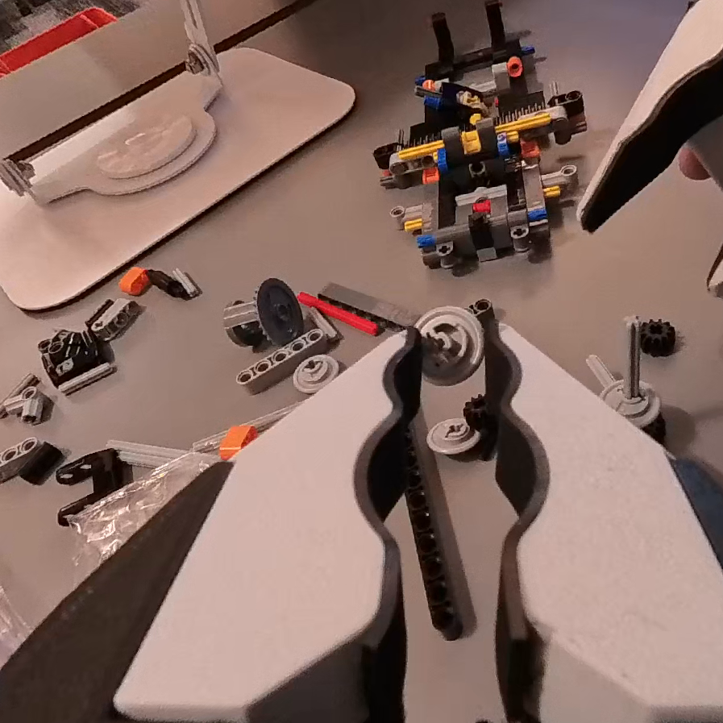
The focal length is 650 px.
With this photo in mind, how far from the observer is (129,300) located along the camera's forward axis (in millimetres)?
330

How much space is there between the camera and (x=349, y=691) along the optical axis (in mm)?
68

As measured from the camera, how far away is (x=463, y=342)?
0.488 ft

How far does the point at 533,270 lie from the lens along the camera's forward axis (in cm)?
26.7

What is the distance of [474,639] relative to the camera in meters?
0.179

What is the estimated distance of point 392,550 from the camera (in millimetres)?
79

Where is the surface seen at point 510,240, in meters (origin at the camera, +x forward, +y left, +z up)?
(0.272, -0.067, 0.049)

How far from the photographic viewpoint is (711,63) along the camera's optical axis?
0.153 meters

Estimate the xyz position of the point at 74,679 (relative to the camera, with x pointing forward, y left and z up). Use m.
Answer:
(0.068, 0.028, -0.033)

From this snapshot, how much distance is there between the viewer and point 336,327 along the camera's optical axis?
0.928 ft

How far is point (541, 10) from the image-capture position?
415 millimetres

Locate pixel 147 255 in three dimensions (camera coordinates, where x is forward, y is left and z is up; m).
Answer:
(0.366, 0.105, 0.052)
